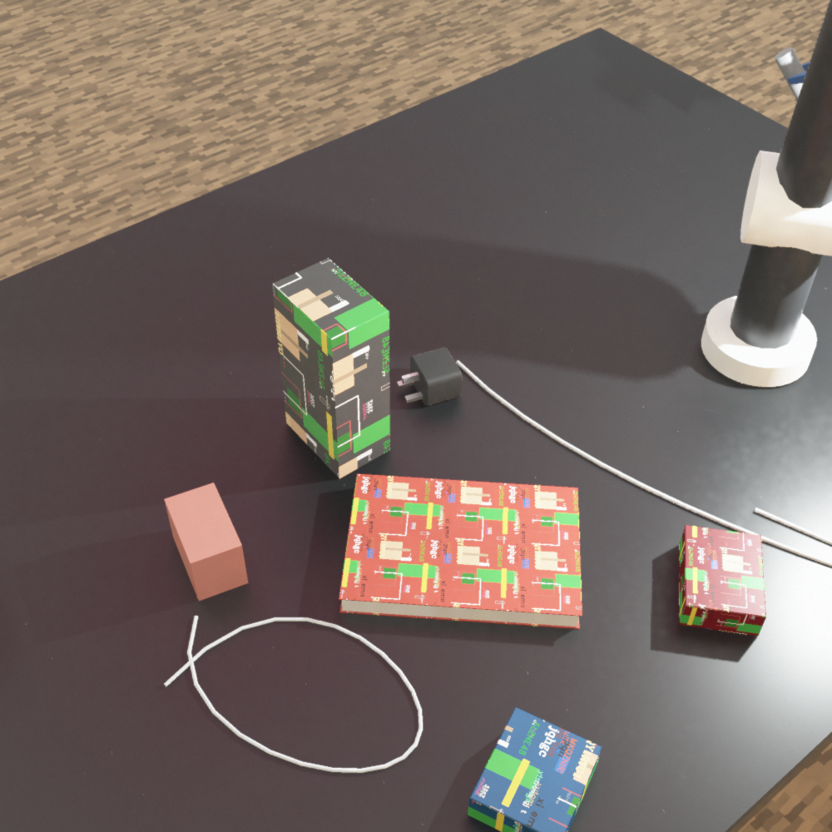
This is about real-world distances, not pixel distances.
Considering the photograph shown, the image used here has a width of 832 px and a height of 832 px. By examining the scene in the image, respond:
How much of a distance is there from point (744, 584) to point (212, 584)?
0.45 m

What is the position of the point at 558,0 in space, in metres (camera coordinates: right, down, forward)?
(0.393, -1.146, 3.076)

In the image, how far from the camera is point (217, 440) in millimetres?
1092

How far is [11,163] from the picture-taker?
2.50 metres

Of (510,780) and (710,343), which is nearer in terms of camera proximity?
(510,780)

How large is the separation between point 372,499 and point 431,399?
148 millimetres

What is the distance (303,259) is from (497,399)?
311 millimetres

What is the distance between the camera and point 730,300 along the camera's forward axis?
1192 millimetres

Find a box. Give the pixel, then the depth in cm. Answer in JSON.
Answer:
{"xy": [721, 581], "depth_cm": 94.8}

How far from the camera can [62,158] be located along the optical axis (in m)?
2.52

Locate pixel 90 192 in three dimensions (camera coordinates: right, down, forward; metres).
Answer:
(-0.710, -0.487, 2.432)

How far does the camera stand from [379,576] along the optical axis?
0.96m

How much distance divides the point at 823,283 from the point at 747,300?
8.03 inches

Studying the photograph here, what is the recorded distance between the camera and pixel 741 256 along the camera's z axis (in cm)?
130.1

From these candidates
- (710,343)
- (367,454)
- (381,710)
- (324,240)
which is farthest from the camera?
(324,240)

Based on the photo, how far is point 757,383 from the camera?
1144 mm

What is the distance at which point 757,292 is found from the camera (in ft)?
3.61

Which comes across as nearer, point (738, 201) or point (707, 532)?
point (707, 532)
